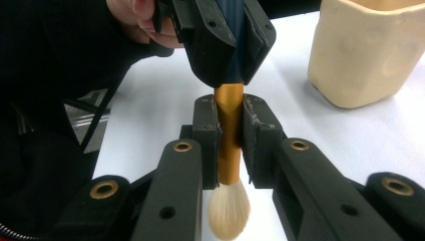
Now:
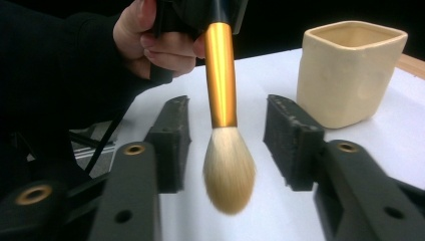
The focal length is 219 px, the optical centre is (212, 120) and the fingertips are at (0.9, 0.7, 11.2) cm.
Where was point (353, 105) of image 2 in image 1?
[374, 83]
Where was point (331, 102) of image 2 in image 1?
[349, 79]
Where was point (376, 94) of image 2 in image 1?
[403, 70]
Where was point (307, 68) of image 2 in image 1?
[323, 37]
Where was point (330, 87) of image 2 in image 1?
[349, 61]
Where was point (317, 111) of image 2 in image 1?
[331, 89]
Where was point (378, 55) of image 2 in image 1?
[416, 22]
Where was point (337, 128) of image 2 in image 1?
[352, 107]
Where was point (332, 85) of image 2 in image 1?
[352, 59]
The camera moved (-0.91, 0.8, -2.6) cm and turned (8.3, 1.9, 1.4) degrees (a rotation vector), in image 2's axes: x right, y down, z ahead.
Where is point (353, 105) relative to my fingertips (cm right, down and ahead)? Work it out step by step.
In image 1: (374, 83)
Lens distortion: small
Corrected for the turn = (374, 83) rotated by (-8.3, -1.9, -1.4) degrees = (360, 112)
Parallax in x = 360 − 353 = 7 px, too small to triangulate
Estimated depth ≈ 25.4 cm
Right of the camera ≈ 16.6 cm
Down from the camera ≈ -1.7 cm
From the fingertips = (right, down, depth) − fingertips = (16.6, -1.7, 25.4) − (0.9, 0.7, 11.2) = (15.7, -2.4, 14.2) cm
Would the fingertips close on that exact spot? no
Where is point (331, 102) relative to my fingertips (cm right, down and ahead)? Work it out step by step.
In image 1: (349, 79)
Lens distortion: small
Corrected for the turn = (349, 79) rotated by (-8.3, -1.9, -1.4) degrees = (336, 109)
Parallax in y = 109 − 102 = 7 px, too small to triangulate
Estimated depth ≈ 25.7 cm
Right of the camera = (x − centre x) × depth / focal length = (331 − 212) × 25.7 / 219 = 14.0 cm
Down from the camera = (y − centre y) × depth / focal length = (102 − 120) × 25.7 / 219 = -2.1 cm
From the fingertips = (right, down, depth) − fingertips = (14.0, -2.1, 25.7) − (0.9, 0.7, 11.2) = (13.1, -2.8, 14.5) cm
Would the fingertips close on that exact spot? no
